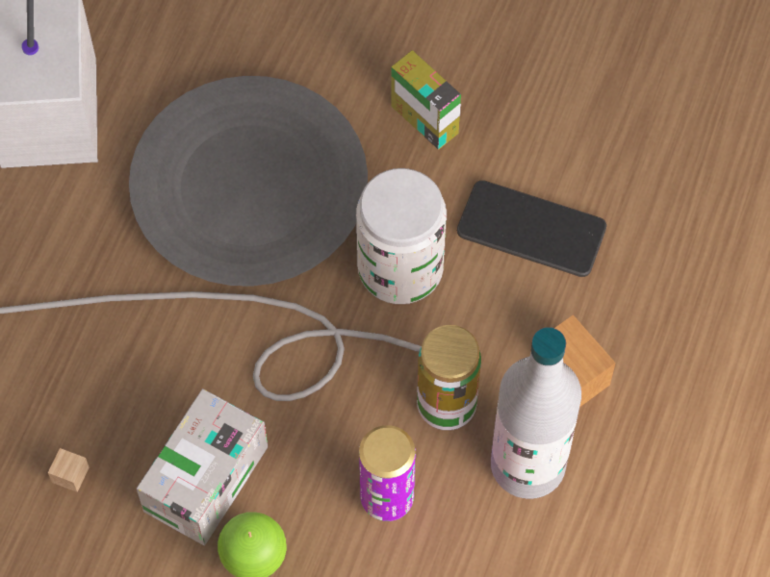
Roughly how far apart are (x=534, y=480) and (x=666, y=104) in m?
0.487

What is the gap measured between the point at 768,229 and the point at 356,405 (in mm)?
481

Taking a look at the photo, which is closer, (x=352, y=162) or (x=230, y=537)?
(x=230, y=537)

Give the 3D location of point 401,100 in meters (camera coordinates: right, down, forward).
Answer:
(0.018, -0.203, 2.256)

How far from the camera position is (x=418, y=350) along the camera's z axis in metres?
2.163

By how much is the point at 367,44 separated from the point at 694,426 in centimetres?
56.5

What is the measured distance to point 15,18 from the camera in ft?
7.161

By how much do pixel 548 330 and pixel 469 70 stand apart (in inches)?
21.38

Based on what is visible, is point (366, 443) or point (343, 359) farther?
point (343, 359)

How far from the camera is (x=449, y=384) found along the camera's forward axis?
2023 mm

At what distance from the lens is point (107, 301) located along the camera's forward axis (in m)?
2.190

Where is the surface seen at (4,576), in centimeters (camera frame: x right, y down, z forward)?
(-37.5, 28.4, 206.5)

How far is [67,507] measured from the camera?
2.096 m

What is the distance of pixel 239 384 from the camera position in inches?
84.74

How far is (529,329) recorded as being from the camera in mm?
2178

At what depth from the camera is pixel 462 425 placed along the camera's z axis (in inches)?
83.64
